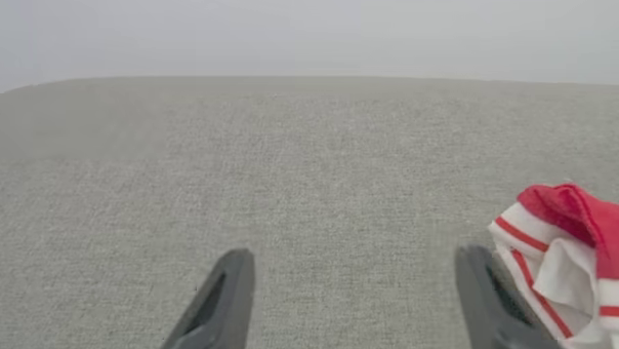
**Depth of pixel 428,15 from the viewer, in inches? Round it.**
22 inches.

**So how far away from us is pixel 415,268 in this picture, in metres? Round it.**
0.23 metres.

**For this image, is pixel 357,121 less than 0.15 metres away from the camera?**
No.

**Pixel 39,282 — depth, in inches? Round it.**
10 inches.

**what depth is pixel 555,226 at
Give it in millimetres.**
203 millimetres.

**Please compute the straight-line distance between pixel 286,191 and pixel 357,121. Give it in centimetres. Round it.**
9 centimetres.

